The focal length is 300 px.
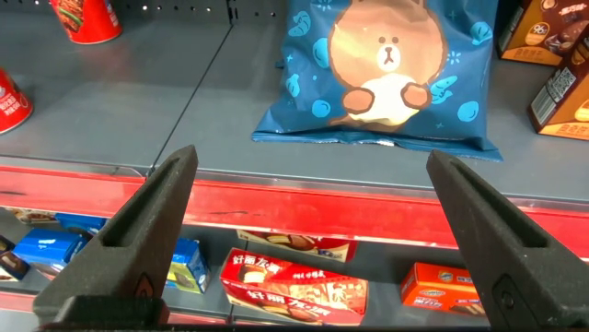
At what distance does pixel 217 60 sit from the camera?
341mm

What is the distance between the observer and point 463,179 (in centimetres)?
10.3

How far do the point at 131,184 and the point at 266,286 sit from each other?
0.980ft

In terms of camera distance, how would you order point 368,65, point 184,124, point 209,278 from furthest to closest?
point 209,278 > point 184,124 > point 368,65

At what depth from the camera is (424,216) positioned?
0.224 meters

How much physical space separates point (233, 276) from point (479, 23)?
1.462 feet

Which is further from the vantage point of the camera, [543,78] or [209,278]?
[209,278]

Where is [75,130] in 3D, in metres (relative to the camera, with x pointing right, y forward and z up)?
(-0.196, 0.266, 0.032)

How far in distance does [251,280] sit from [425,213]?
13.09 inches

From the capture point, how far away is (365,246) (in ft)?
2.007

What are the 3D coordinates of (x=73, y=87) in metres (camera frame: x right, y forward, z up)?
(-0.231, 0.310, 0.082)

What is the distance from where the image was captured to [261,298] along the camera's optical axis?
48.9 centimetres

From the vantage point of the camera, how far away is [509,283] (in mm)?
77

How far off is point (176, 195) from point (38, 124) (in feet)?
0.867

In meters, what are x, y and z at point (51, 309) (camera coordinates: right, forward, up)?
(-0.049, 0.060, -0.029)

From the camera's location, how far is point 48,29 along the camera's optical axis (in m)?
0.397

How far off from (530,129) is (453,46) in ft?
0.437

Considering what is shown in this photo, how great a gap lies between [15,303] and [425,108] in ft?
2.583

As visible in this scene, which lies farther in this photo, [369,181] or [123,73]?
[123,73]

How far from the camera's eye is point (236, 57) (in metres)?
0.345

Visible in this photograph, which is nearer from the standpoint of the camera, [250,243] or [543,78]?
[543,78]

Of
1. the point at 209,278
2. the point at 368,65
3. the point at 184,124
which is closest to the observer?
the point at 368,65

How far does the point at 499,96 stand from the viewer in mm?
304
